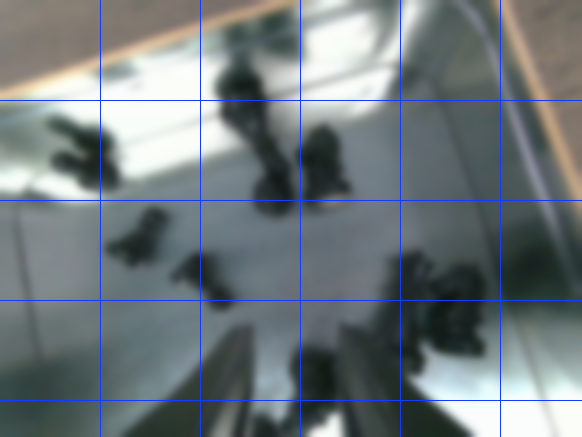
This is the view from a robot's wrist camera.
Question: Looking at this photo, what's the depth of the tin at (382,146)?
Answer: 13.6 cm.

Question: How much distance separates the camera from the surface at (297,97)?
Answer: 14.1 cm.

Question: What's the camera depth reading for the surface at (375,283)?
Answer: 13.2 cm.

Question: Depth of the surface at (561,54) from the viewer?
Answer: 13.7 cm.

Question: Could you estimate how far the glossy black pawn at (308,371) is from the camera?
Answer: 12.6 cm.

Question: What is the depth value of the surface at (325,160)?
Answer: 12.7 cm.

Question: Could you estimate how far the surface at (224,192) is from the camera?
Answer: 14.1 cm.

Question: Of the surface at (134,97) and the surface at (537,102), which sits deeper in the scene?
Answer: The surface at (134,97).

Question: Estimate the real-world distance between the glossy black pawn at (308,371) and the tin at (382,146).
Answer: 8.8 cm.

